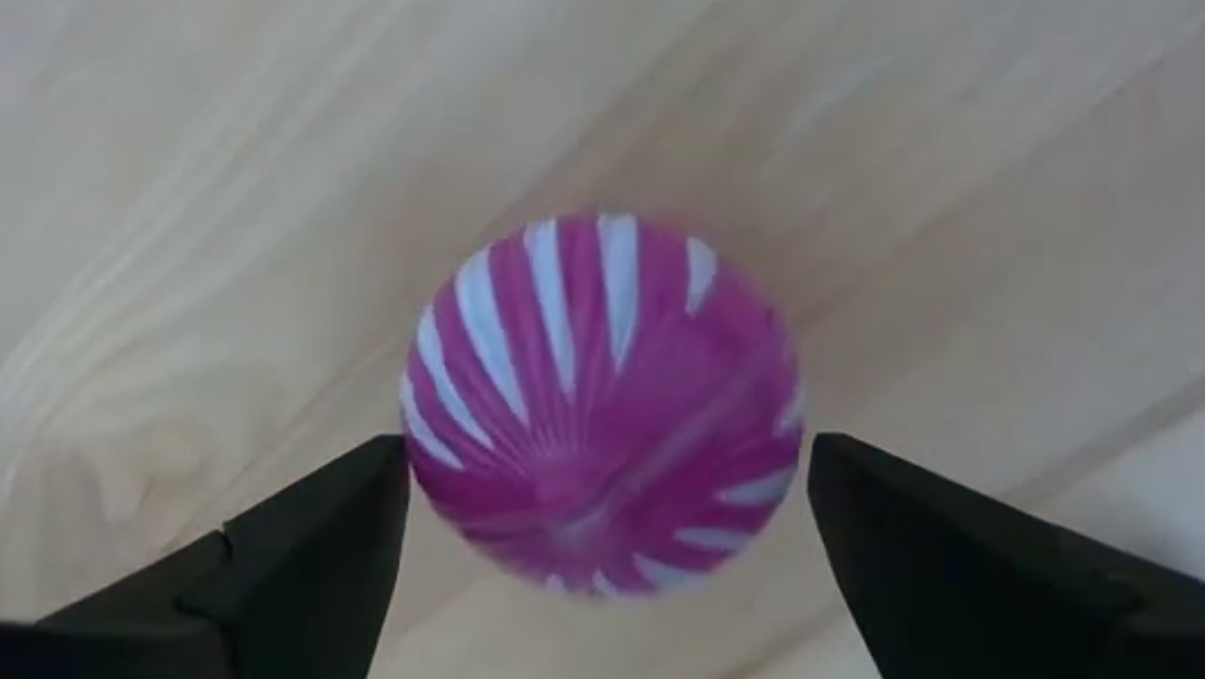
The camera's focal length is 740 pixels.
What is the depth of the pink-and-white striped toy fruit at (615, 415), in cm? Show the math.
True size ≈ 5.1 cm
Edge pixels: (458, 273), (751, 539)
Size in pixels = √((751 − 458)² + (539 − 273)²) = 396 px
Distance = focal length × true size / size in pixels = 740 × 5.1 / 396 = 9.5 cm
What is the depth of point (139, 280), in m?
0.132
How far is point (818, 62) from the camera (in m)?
0.107
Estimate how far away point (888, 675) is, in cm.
8.8
